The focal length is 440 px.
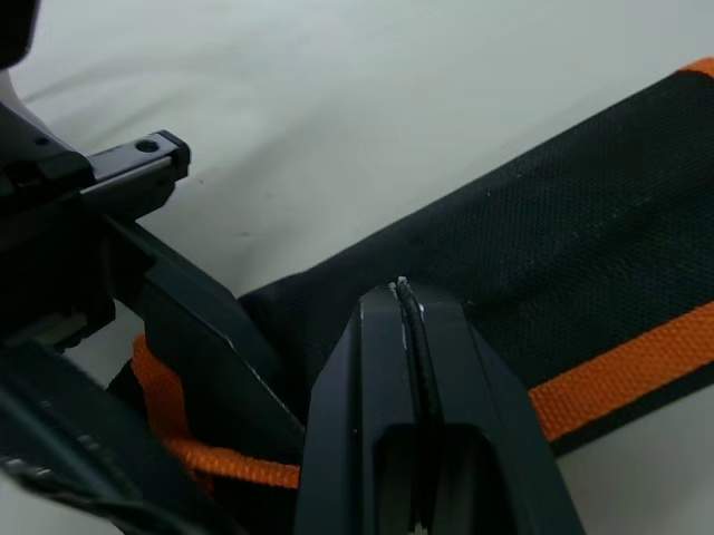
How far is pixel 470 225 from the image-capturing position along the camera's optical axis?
11.7 centimetres

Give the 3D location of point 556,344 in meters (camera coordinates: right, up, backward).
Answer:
(0.043, -0.018, -0.094)

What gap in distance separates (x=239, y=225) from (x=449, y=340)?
110 mm

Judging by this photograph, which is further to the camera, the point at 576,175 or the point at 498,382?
the point at 576,175

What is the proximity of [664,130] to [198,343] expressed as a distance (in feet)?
0.424

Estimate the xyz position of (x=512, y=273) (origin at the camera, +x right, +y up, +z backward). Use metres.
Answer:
(0.037, -0.003, -0.105)

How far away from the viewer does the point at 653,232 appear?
0.101m

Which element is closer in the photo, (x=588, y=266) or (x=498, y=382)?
(x=498, y=382)

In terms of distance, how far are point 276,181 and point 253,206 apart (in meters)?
0.015

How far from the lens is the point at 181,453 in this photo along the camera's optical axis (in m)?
0.096

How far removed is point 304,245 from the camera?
143 mm

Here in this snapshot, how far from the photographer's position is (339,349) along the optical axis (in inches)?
2.88

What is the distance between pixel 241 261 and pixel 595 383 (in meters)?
0.108

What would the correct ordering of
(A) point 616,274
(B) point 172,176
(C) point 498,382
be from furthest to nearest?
(B) point 172,176 > (A) point 616,274 > (C) point 498,382

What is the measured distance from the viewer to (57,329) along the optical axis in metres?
0.111

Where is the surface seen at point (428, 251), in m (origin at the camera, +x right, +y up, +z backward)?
(0.019, 0.003, -0.118)

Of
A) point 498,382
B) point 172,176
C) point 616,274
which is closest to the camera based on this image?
point 498,382

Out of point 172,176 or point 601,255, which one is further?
point 172,176

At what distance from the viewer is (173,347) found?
10.9 cm

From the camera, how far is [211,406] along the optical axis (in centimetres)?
10.5

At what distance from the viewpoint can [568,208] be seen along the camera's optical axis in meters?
0.109

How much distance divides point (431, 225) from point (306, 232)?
4.5cm
